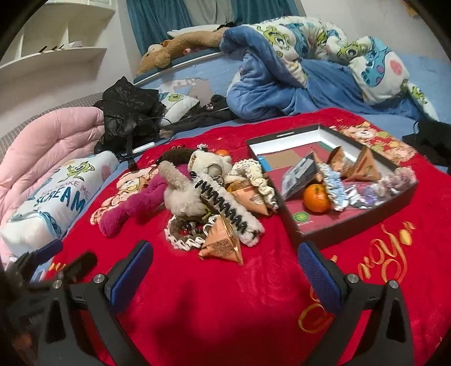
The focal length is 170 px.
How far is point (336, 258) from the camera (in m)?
0.14
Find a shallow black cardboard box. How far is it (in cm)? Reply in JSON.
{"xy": [358, 222], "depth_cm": 14.2}
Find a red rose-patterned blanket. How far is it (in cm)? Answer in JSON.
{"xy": [214, 304], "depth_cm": 14.2}
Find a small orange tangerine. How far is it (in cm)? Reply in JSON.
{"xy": [317, 198], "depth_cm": 18.6}
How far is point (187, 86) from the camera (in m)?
1.13
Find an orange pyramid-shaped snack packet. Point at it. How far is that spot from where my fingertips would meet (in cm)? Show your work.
Where the fingertips would meet: at (226, 238), depth ≈ 12.9 cm
Orange pyramid-shaped snack packet: at (221, 242), depth ≈ 17.6 cm
Ahead = object depth - fingertip depth = 17.6 - 12.9 = 4.7 cm
Right of the fingertips ≈ -0.4 cm
Down from the fingertips ≈ 1.8 cm
Total distance = √(ahead² + right² + down²) = √(4.7² + (-0.4)² + 1.8²) = 5.0 cm
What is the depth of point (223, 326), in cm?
12.1
